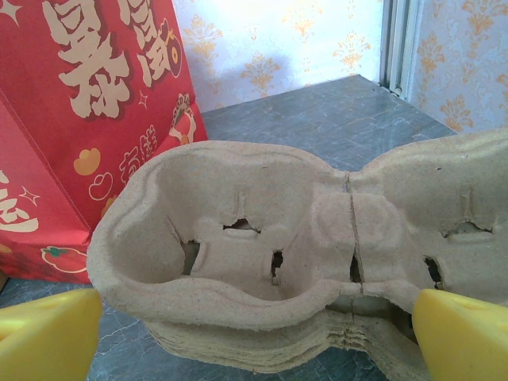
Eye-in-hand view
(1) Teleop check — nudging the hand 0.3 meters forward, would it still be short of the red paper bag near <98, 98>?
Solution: no
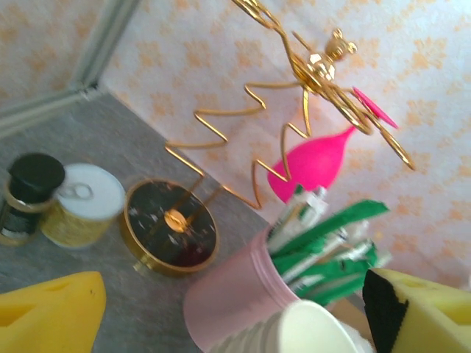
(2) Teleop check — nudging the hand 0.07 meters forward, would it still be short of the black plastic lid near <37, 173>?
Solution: yes
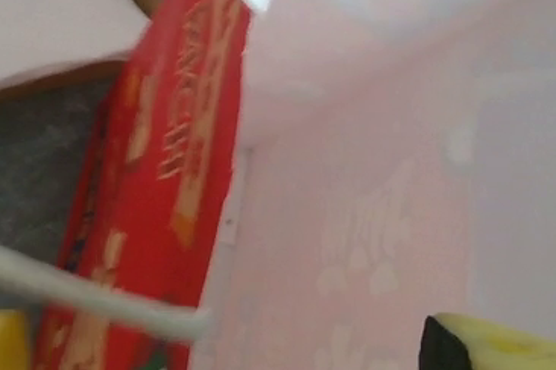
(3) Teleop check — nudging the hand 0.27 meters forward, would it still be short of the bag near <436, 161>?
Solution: no
